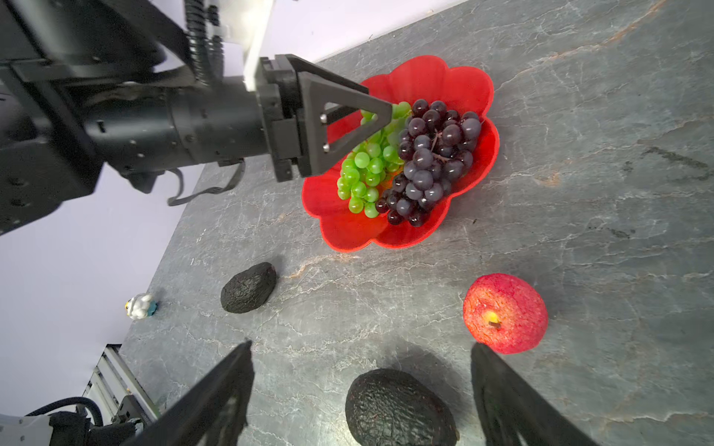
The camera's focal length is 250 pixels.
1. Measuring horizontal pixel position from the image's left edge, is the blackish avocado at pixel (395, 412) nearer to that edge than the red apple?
yes
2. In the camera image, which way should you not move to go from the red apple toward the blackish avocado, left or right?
right
